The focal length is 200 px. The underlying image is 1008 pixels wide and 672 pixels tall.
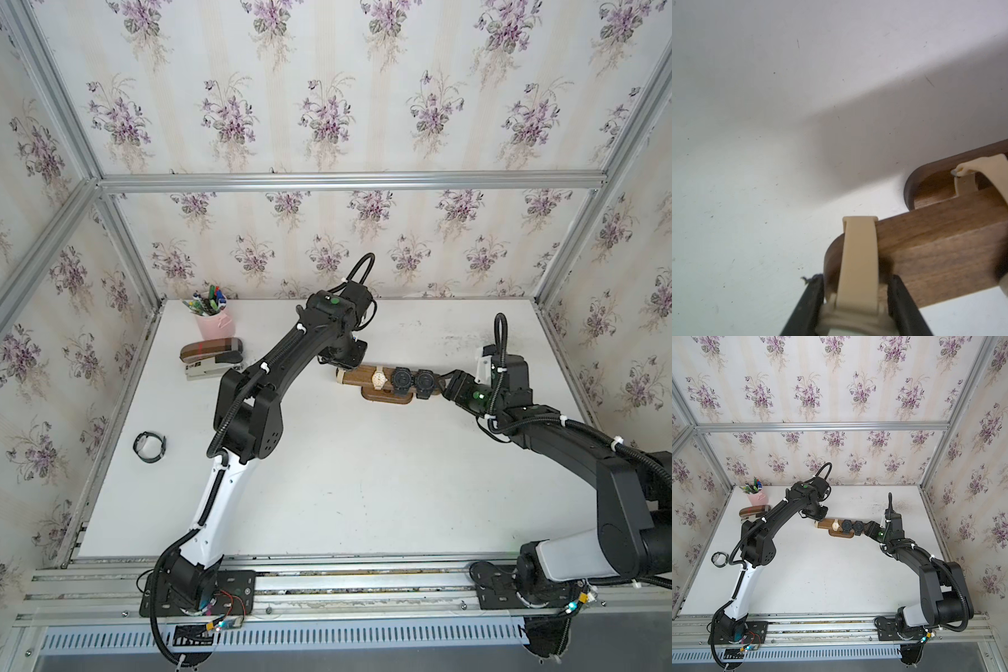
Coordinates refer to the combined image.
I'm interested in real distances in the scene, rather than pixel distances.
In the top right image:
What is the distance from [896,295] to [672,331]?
258 millimetres

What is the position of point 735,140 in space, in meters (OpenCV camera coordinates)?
(-0.085, -0.021, 0.175)

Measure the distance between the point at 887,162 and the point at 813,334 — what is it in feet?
0.404

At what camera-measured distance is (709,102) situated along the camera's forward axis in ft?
0.563

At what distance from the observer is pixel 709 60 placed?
0.166 meters

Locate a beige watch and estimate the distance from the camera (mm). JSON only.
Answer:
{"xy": [859, 258], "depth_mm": 81}

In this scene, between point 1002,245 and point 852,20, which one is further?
point 852,20

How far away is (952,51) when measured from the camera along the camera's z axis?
5.83 inches

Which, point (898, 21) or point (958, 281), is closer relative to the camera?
point (958, 281)

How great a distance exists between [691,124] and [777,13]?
0.348ft

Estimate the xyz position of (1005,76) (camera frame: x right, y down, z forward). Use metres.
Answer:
(0.128, -0.066, 0.148)

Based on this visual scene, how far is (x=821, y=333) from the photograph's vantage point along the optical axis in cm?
7.0

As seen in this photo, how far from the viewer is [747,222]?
188 millimetres

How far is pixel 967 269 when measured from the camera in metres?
0.089

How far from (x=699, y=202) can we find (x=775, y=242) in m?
0.072

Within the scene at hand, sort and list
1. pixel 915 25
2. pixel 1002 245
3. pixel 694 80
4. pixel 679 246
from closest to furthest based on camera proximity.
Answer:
pixel 1002 245 < pixel 915 25 < pixel 694 80 < pixel 679 246

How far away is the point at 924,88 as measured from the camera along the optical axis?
0.155 meters

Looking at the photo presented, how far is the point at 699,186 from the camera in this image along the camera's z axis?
185mm
